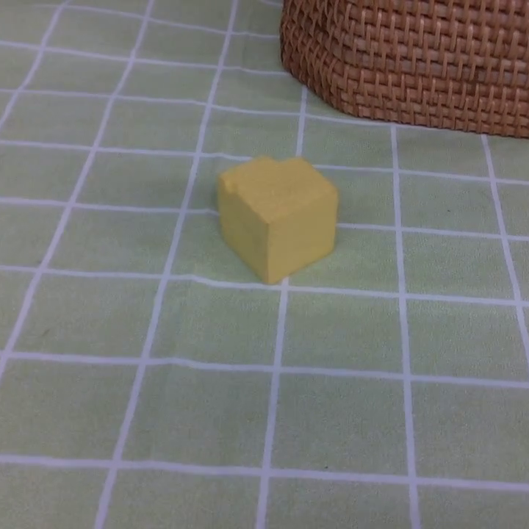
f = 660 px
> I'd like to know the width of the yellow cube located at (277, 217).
0.051 metres
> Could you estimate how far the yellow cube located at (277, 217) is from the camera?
0.239 metres
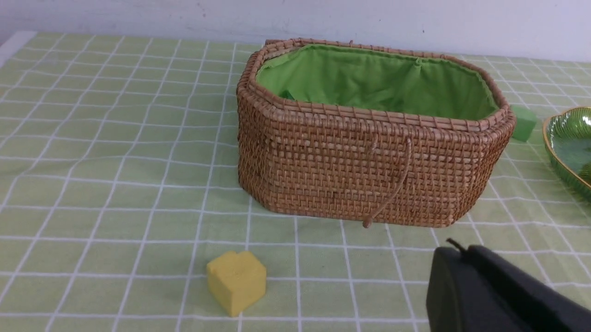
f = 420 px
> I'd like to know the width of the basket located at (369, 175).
0.257 metres
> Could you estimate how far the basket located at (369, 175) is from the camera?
0.394 metres
